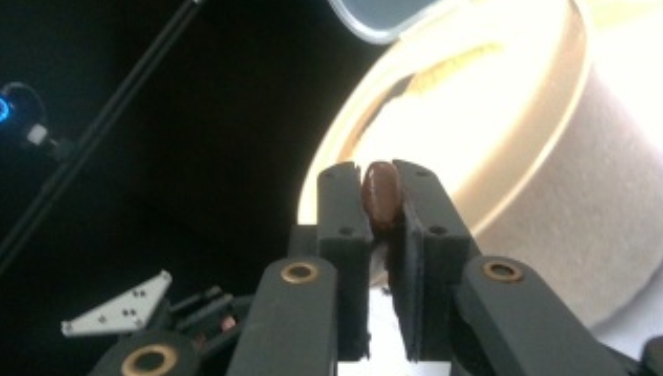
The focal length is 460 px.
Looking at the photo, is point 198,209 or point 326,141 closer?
point 326,141

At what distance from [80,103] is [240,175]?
444 mm

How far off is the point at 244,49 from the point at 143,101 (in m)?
0.32

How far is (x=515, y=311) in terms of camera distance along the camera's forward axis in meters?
0.06

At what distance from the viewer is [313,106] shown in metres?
1.42

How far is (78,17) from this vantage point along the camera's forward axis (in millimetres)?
1112

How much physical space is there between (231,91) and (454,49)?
111.1 centimetres

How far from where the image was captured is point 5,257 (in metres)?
1.06

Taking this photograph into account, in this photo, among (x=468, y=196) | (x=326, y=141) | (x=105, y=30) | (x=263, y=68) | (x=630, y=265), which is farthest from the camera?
(x=263, y=68)

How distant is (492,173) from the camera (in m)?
0.18

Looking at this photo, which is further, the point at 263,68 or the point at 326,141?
the point at 263,68

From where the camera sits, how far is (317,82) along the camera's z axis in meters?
1.42

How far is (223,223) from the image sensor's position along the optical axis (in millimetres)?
1303

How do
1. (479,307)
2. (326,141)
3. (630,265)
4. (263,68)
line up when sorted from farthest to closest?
1. (263,68)
2. (326,141)
3. (630,265)
4. (479,307)

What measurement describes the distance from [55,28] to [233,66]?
0.45 meters

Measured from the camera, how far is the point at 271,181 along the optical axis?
4.469ft

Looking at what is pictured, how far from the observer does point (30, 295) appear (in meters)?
1.09

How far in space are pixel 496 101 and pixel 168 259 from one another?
1190 mm

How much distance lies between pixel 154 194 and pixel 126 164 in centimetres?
10.3

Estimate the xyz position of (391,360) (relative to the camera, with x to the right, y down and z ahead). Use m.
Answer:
(0.050, 0.143, 0.383)

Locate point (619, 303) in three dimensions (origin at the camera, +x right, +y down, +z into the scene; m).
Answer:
(0.149, 0.059, 0.235)

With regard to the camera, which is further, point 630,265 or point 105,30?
point 105,30

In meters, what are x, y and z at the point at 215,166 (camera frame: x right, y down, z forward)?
(-0.328, -0.060, 1.286)
